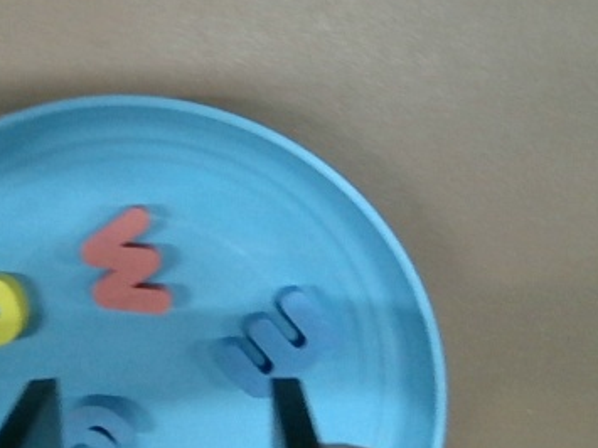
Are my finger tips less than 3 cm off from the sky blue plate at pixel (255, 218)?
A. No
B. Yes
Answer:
A.
